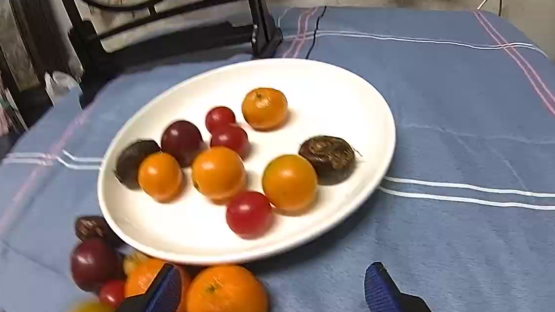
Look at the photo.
Q: If the white plate near (331, 101) stays put, which way does the orange near (227, 300) go to reach it, right or left?
A: right
Q: Which way, closer to the camera or farther from it, must the white plate near (331, 101) be carried to arrive at the orange near (227, 300)?
A: closer
Q: The red tomato near (248, 211) is where the white plate near (331, 101) needs to go. Does it have to move closer to the camera or farther from the camera?
A: closer
Q: If you start at the white plate near (331, 101) and move toward the fruit-filled plate near (167, 202) in the picture, do you go down or up?
A: down
